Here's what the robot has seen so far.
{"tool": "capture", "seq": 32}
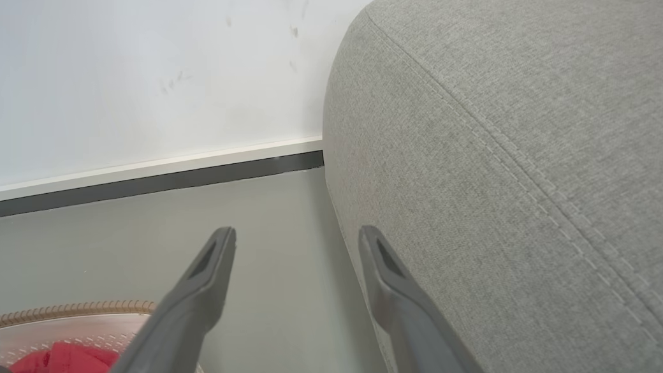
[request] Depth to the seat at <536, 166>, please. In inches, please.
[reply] 5.3 inches
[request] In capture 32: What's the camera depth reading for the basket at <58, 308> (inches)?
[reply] 9.9 inches
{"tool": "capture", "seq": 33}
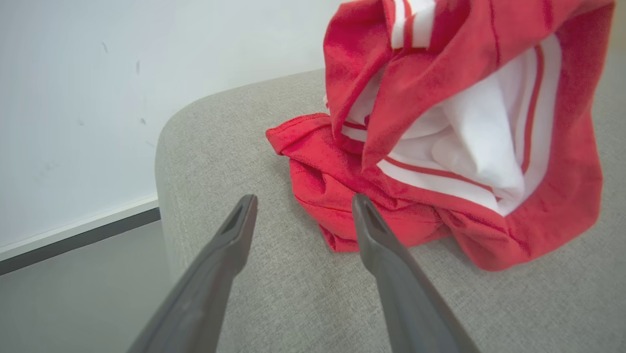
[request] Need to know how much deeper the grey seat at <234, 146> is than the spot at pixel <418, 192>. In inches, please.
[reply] 3.2 inches
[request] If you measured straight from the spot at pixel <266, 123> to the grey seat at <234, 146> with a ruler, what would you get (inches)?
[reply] 1.5 inches
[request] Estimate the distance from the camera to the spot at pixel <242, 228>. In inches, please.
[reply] 3.3 inches
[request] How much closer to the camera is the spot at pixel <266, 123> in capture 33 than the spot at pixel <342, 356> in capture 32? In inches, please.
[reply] 5.7 inches
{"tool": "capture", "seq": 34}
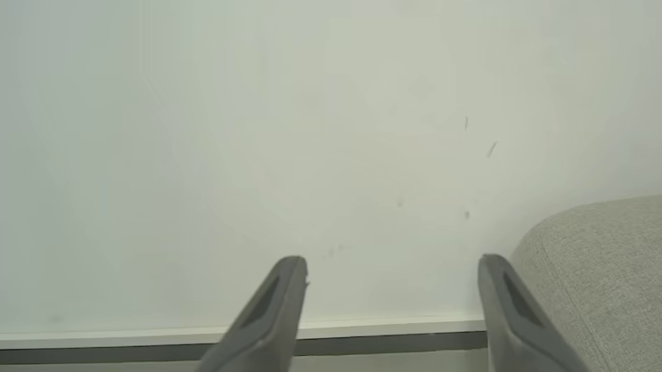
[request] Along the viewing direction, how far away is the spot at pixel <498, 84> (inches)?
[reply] 19.4 inches
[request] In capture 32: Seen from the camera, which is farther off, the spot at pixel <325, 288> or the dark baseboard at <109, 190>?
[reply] the dark baseboard at <109, 190>
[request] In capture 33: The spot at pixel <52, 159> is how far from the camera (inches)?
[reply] 15.4 inches
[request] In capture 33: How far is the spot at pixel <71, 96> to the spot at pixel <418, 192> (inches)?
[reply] 20.0 inches
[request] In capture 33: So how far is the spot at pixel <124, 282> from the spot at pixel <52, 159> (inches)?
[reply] 10.0 inches
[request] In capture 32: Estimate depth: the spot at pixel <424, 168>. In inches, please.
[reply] 7.2 inches
